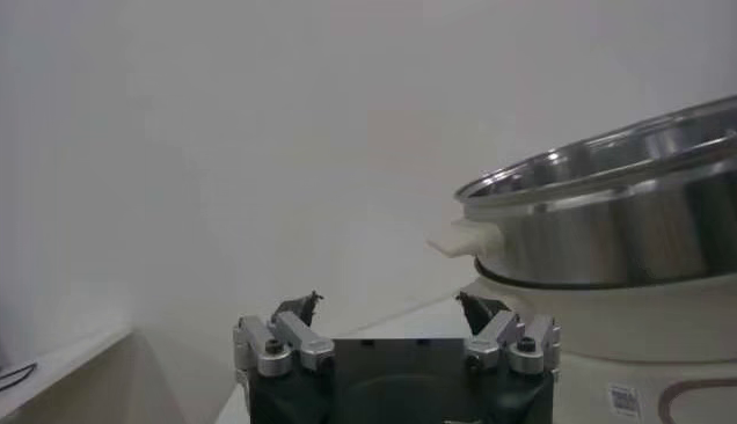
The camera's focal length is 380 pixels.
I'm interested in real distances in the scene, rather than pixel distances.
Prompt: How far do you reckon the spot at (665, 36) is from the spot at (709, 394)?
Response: About 27.7 in.

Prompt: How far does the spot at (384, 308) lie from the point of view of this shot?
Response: Maybe 28.0 in.

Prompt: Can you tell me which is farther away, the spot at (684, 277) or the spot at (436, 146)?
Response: The spot at (436, 146) is the more distant one.

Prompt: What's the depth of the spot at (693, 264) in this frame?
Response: It's 8.4 in away.

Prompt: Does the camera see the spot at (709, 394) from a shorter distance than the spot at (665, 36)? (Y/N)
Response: Y.

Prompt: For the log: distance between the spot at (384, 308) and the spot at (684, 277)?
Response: It comes to 21.2 in.

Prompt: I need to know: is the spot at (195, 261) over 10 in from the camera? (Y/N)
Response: Y.

